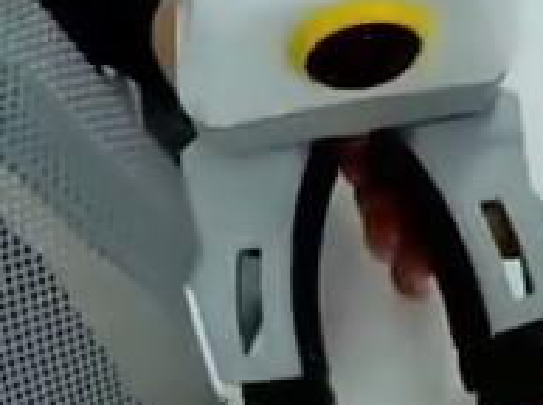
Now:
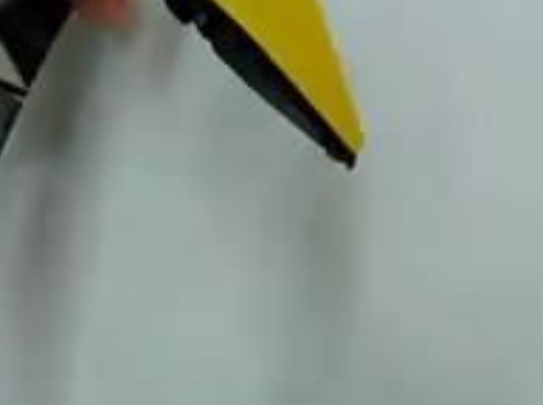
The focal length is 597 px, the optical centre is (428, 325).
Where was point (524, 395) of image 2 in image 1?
out of view
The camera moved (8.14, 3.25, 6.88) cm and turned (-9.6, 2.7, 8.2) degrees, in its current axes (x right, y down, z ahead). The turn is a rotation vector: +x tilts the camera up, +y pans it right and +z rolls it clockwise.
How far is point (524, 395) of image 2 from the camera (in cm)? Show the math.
Same point in image 1: out of view, so can't triangulate
Depth: about 15.7 cm
